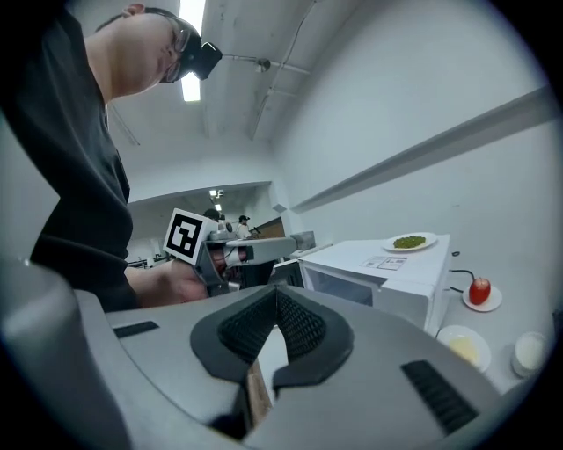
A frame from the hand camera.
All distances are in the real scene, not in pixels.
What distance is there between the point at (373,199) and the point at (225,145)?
~9.0 feet
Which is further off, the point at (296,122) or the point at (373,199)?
The more distant is the point at (296,122).
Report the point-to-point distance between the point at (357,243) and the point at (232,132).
I get 10.2 feet.
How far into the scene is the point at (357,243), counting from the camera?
Looks like 1.5 feet.
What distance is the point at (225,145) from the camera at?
Around 7.8 feet.
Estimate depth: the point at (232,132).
Depth: 8.0 feet.
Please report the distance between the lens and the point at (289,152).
I'd estimate 7.4 feet.
